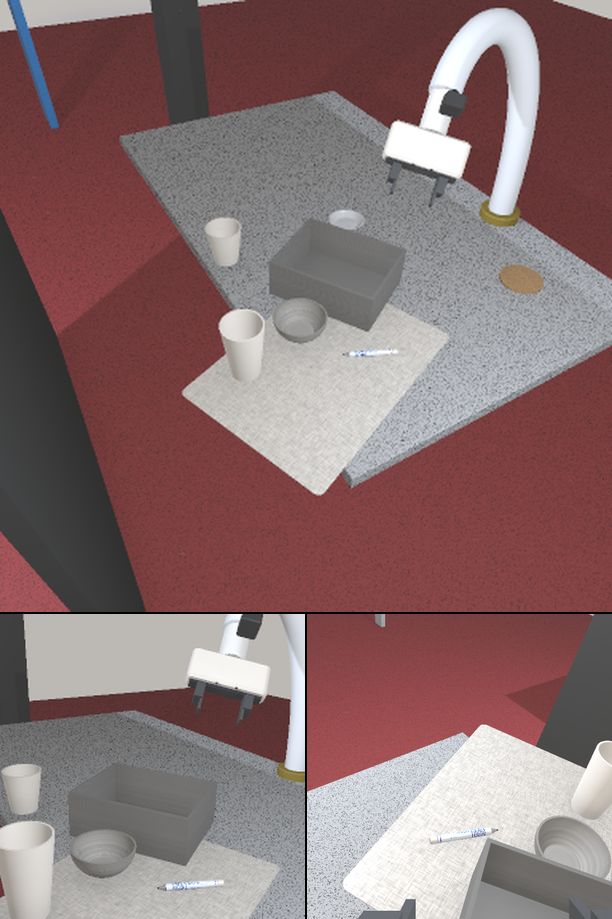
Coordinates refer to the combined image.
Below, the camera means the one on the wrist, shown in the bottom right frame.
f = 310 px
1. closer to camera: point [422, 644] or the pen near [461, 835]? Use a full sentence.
In this photo, of point [422, 644] and the pen near [461, 835], the one closer to the camera is the pen near [461, 835].
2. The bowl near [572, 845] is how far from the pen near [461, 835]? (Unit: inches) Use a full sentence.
A string stretched from the pen near [461, 835] to the bowl near [572, 845] would measure 6.2 inches.
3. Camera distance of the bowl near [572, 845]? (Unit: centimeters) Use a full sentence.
The bowl near [572, 845] sits 41.9 centimeters from the camera.
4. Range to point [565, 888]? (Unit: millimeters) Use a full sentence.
Looking through the camera, point [565, 888] is about 325 millimeters away.
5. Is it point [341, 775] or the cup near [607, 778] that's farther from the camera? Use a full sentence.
In terms of distance to the camera, between point [341, 775] and the cup near [607, 778] the larger belongs to point [341, 775].
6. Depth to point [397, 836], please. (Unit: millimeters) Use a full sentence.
In camera coordinates, point [397, 836] has a depth of 394 millimeters.
